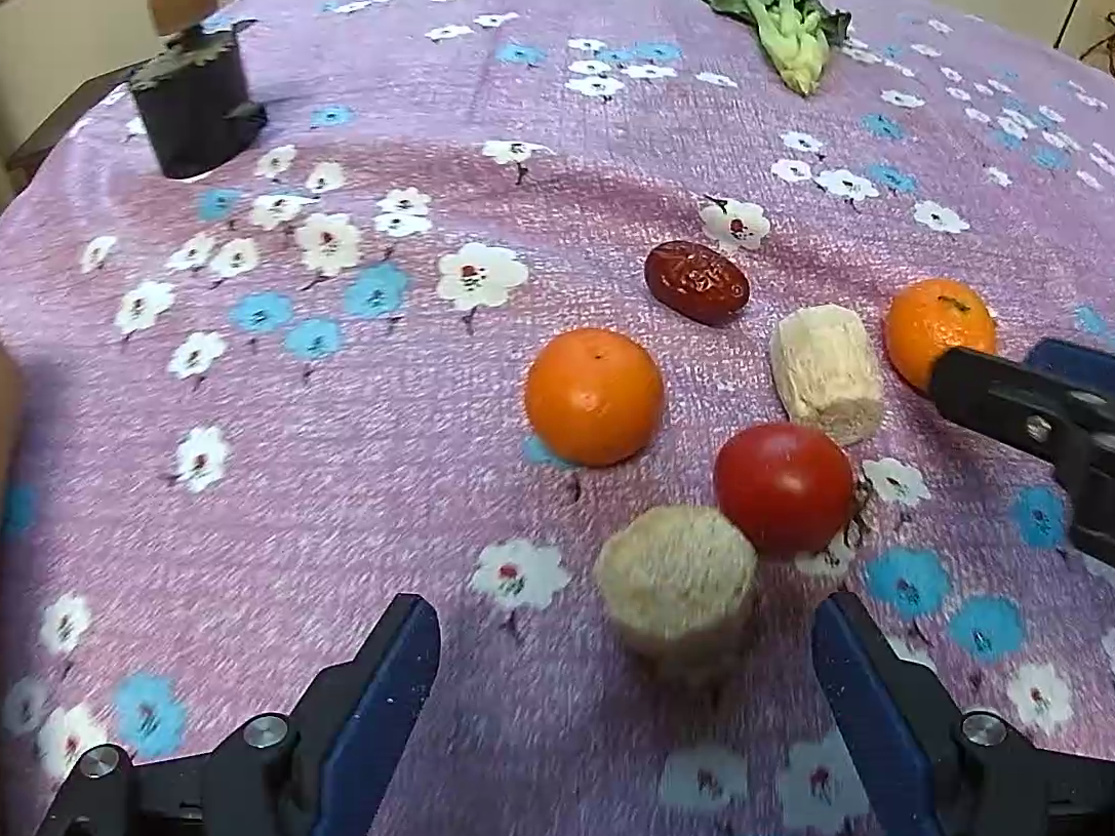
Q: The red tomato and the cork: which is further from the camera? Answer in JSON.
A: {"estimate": "cork"}
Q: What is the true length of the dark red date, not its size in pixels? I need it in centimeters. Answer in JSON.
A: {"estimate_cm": 3.2}
